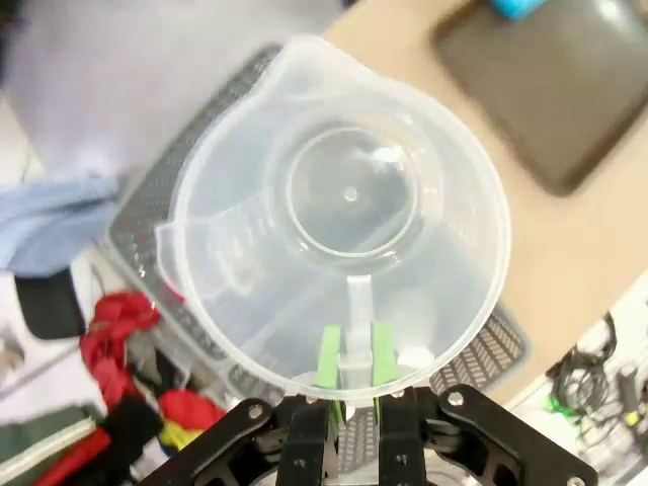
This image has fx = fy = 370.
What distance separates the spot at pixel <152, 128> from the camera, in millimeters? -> It's 1445 millimeters away.
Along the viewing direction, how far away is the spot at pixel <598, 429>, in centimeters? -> The spot at pixel <598, 429> sits about 62 centimeters away.
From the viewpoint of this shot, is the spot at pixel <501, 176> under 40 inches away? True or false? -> true
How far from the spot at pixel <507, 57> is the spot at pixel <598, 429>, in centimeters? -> My estimate is 83 centimeters.
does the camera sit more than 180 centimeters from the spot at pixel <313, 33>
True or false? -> false
